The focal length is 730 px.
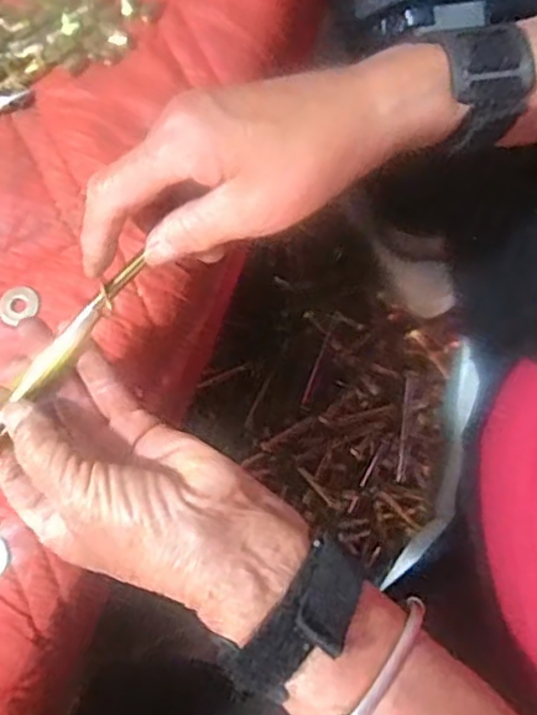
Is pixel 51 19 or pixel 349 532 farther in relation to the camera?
pixel 349 532

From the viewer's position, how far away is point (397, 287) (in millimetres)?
778

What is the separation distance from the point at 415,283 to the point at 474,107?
49.3cm

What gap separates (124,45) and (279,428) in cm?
42.2

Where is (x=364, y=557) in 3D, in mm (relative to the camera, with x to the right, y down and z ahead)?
(96, 200, 774)

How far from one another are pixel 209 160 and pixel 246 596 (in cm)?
17.2

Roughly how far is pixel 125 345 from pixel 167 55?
0.17m

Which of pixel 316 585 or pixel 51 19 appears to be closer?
pixel 316 585

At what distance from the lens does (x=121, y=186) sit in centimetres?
29.0

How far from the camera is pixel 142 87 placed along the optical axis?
0.41m

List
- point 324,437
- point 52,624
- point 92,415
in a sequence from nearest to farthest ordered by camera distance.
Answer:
1. point 92,415
2. point 52,624
3. point 324,437

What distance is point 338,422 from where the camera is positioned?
73.5 centimetres

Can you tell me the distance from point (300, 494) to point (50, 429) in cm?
44.8

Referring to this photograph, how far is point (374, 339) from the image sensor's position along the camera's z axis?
0.80 m

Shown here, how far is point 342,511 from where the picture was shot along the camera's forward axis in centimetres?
73.2

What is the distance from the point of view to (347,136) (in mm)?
284

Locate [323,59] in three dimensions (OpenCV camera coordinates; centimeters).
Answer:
(3.4, -18.5, 44.3)

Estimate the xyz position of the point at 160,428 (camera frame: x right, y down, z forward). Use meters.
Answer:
(-0.050, 0.032, 0.341)

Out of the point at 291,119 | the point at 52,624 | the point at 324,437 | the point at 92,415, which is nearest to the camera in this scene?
the point at 291,119

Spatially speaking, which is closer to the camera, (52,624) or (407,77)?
(407,77)

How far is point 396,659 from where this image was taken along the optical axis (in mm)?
312

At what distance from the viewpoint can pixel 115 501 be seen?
0.983 ft

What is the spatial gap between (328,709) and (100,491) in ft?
0.39
